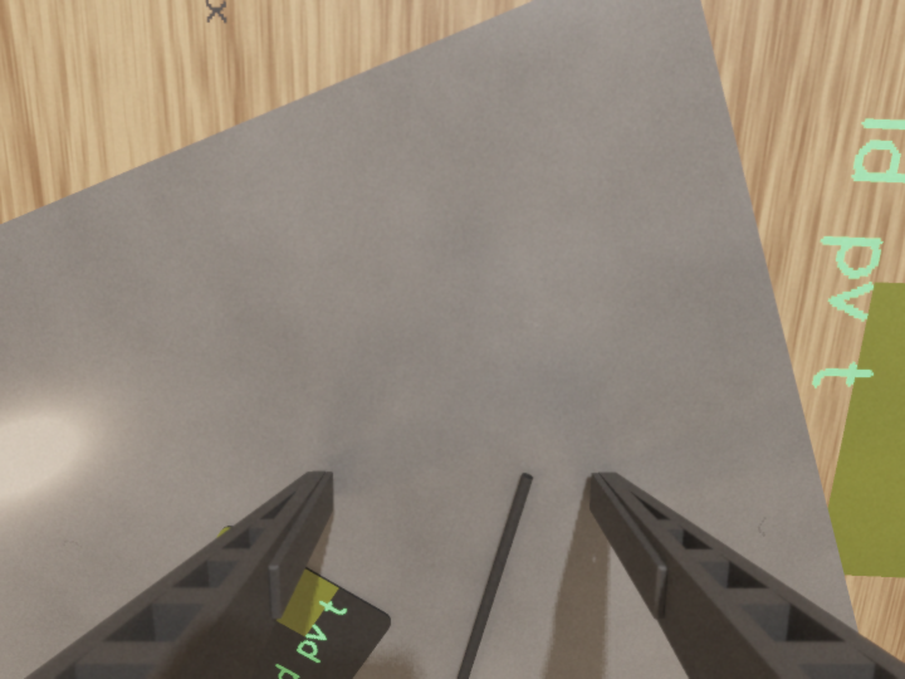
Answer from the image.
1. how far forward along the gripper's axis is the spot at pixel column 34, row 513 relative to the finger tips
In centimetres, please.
0.6 cm.
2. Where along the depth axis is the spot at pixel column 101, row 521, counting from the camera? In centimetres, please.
Around 12.7 cm.
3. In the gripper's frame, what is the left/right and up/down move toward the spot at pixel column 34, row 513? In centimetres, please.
It needs 11.6 cm left and 0.9 cm down.
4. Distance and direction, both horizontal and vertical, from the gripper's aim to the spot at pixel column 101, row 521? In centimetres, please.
Just 9.8 cm left and 1.1 cm down.
